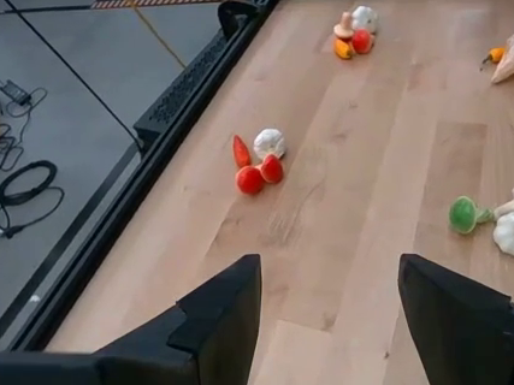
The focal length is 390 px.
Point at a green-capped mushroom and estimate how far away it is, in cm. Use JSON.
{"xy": [465, 214], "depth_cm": 32.2}
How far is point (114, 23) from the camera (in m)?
3.143
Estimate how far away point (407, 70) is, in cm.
48.4
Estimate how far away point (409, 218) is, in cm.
35.6
